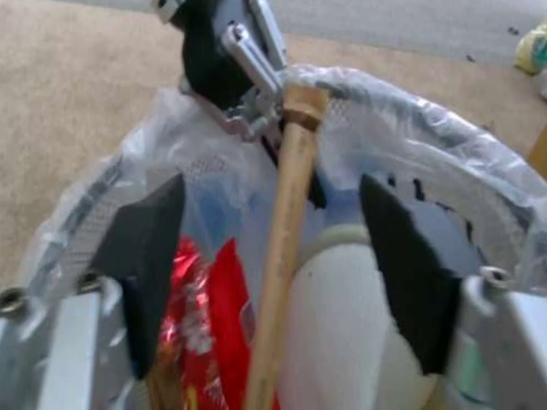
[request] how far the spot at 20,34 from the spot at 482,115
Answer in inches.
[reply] roughly 52.6 inches
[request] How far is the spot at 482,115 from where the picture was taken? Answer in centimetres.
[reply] roughly 111.5 centimetres
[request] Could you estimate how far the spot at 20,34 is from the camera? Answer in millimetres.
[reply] roughly 916 millimetres
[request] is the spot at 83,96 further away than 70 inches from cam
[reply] nope
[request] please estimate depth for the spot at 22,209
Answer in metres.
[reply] roughly 0.566 metres
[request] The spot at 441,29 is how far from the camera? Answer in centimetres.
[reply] roughly 159.7 centimetres
